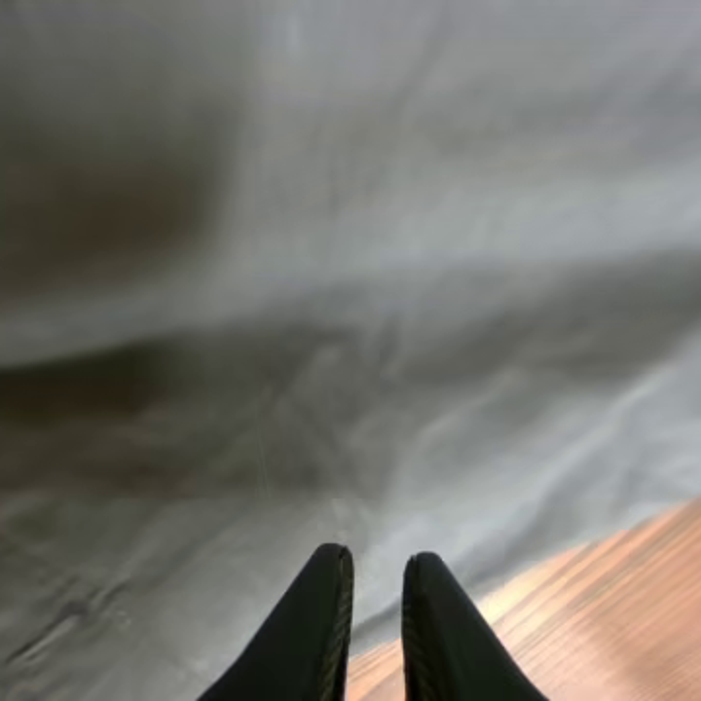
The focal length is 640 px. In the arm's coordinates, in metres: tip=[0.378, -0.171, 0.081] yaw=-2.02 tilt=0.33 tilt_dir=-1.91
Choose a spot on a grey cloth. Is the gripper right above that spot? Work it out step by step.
Grey cloth: at (252, 281)
Going straight down, the gripper lands at: (276, 348)
Gap right in the image: about -0.005 m
Gap up in the image: about 0.020 m
Image right, in the arm's axes = (cos(yaw), sin(yaw)) = (cos(-2.02), sin(-2.02)) = (-0.434, -0.901)
Image up, in the arm's axes = (-sin(yaw), cos(yaw)) = (0.901, -0.434)
Move = gap right * image right + gap up * image up = -0.005 * (-0.434, -0.901) + 0.020 * (0.901, -0.434) = (0.020, -0.004) m
Target = tip + move = (0.378, -0.171) + (0.020, -0.004) = (0.398, -0.175) m
Length of the move = sqrt(0.020^2 + (-0.004)^2) = 0.02040 m
Lined up (within 0.02 m)? 0.02040 >= 0.02, so no
